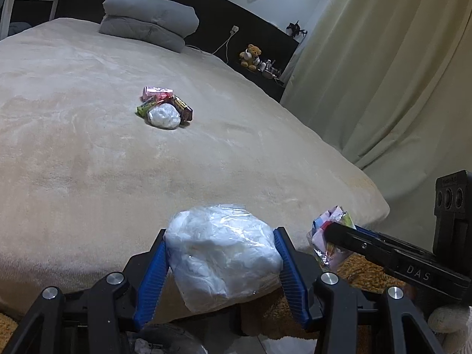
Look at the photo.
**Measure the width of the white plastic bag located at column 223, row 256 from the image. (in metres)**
0.052 metres

